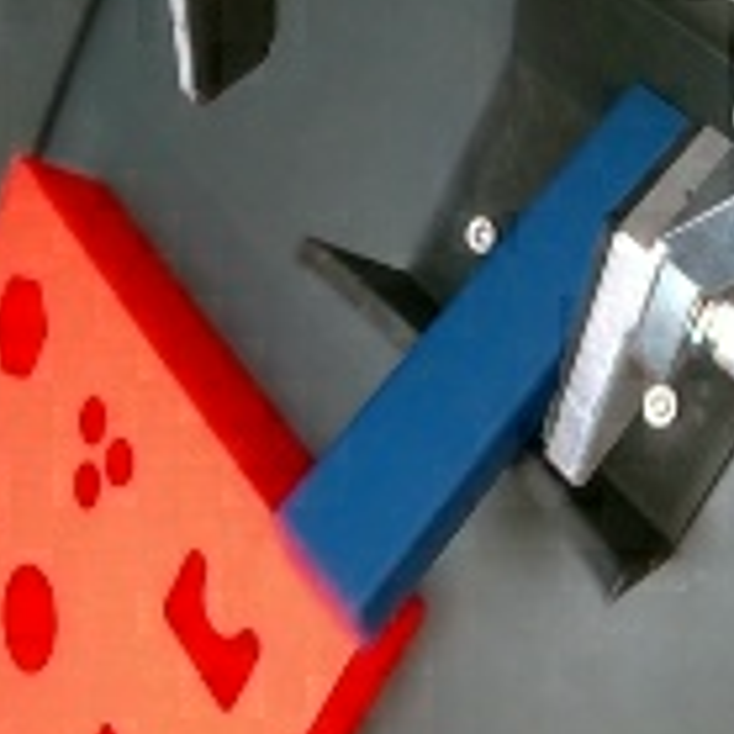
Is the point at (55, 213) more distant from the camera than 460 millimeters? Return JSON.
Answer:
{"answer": false}
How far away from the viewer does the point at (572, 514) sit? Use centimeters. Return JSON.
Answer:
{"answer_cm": 22.5}
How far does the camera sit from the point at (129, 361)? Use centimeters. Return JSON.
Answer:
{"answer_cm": 32.5}
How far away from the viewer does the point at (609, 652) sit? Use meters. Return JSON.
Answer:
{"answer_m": 0.280}
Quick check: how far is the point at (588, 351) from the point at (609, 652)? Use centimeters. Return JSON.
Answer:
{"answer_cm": 18.4}
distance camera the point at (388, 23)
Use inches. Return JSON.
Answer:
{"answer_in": 13.0}
